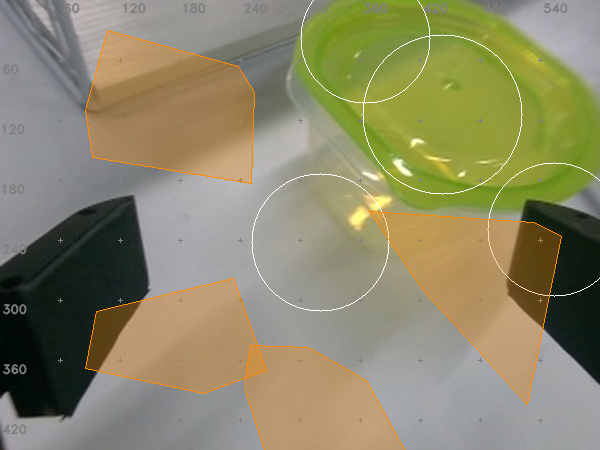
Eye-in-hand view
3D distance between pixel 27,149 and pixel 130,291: 0.114 metres
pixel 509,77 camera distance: 0.155 metres
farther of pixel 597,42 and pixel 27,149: Pixel 597,42
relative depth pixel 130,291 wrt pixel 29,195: -0.064 metres
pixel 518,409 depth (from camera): 0.141 metres
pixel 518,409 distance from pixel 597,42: 0.294 metres
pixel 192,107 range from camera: 0.191 metres
